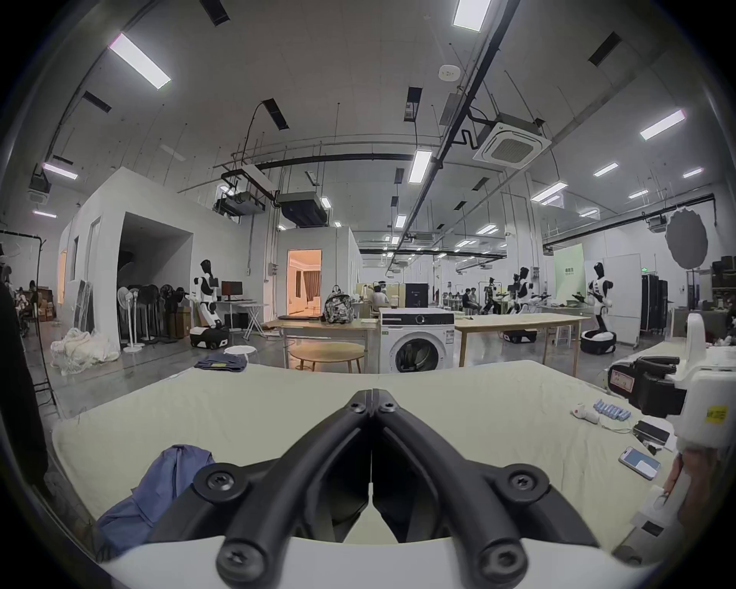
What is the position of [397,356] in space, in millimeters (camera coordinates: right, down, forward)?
(228, 483, 1668)

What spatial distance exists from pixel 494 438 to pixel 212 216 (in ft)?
21.06

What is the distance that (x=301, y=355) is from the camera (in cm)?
186.3

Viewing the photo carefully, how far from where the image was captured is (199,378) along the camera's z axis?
0.78 m

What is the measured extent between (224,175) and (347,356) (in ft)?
16.00

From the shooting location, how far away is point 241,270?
5.82m

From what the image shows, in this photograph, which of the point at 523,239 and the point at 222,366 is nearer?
the point at 222,366

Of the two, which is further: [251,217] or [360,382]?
[251,217]

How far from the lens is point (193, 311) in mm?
3946

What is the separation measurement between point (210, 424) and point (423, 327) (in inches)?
58.15

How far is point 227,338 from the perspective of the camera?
10.961 feet

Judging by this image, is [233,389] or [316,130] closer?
[233,389]

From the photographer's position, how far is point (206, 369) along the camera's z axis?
0.89m

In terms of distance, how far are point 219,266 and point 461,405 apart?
19.962ft

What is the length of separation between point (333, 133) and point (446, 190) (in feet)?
16.96

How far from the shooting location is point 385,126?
4545 mm

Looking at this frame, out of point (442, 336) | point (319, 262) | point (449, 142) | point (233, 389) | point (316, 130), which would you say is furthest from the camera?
point (319, 262)

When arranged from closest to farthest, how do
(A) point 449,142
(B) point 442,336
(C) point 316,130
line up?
(B) point 442,336
(A) point 449,142
(C) point 316,130

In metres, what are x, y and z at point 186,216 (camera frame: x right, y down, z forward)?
(-4.072, -1.755, 3.572)

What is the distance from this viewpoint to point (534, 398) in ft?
2.15

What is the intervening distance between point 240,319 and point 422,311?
16.467 ft

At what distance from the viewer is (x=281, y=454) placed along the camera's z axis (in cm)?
44.5

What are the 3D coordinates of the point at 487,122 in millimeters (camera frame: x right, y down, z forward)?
(1701, -2463, 2170)
